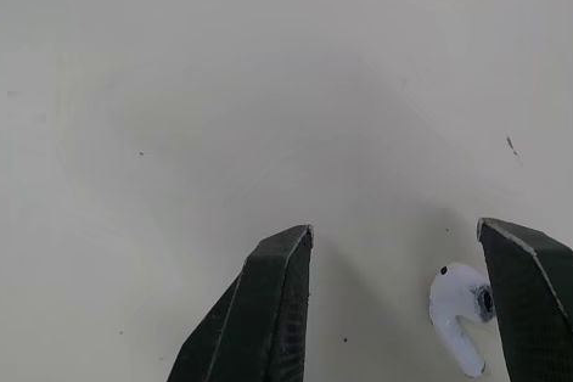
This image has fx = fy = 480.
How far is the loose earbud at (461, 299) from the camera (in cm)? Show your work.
Physical size ≈ 2.3 cm
Endpoints: (458, 362), (464, 264)
Size in the image = √((464 − 458)² + (362 − 264)²) = 98 px
Distance = focal length × physical size ÷ size in the image = 480 × 2.3 ÷ 98 = 11.3 cm
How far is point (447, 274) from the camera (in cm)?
11.7
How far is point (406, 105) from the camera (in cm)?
12.8
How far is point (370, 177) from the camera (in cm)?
12.3
